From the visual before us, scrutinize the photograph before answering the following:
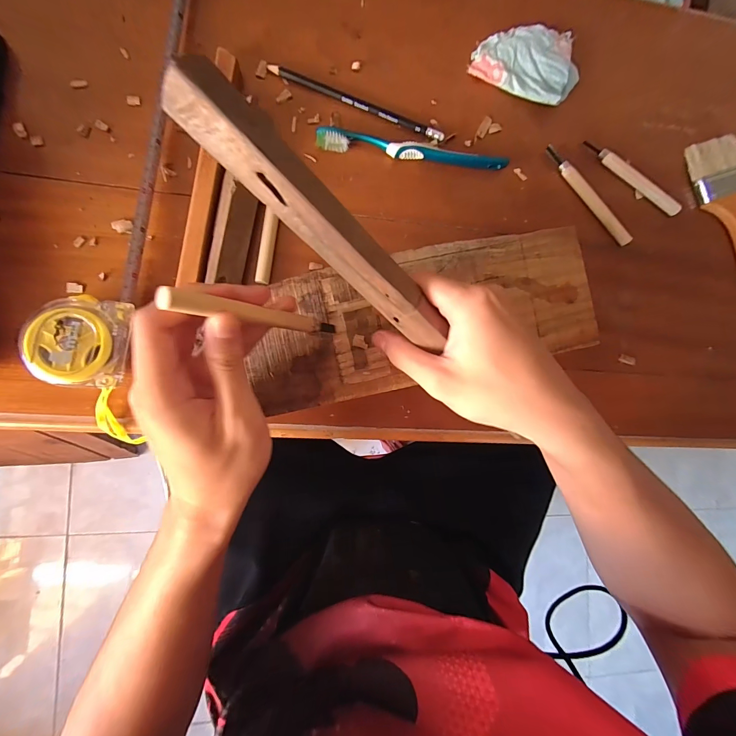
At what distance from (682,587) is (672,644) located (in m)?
0.07

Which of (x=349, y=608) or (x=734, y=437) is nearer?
(x=349, y=608)

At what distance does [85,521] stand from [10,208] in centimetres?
101.0

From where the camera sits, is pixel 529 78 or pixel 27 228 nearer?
pixel 27 228

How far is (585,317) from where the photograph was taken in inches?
12.27

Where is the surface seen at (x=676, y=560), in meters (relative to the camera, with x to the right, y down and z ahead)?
(0.206, 0.128, 0.230)

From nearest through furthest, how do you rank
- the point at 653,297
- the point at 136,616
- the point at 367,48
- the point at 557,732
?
the point at 557,732 → the point at 136,616 → the point at 367,48 → the point at 653,297

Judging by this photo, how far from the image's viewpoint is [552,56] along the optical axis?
0.34 m

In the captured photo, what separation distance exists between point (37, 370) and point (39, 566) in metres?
1.80

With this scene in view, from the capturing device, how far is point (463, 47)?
34.2 centimetres

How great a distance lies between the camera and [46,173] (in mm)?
286

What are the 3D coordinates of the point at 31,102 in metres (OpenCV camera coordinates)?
(-0.278, -0.220, 0.285)

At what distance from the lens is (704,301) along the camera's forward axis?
37.4 cm

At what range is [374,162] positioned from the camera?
329mm

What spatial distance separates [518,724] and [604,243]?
0.41 metres

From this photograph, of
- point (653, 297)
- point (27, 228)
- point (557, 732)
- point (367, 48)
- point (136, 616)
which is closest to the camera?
point (557, 732)

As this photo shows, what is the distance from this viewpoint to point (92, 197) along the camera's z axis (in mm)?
293

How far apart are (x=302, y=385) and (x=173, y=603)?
0.16 meters

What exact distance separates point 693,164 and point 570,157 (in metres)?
0.14

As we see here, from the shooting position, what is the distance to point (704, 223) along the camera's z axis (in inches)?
14.99

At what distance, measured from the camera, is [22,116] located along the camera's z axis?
0.929ft

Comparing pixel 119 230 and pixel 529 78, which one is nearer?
pixel 119 230

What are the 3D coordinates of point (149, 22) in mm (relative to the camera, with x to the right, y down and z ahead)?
(-193, -304, 304)
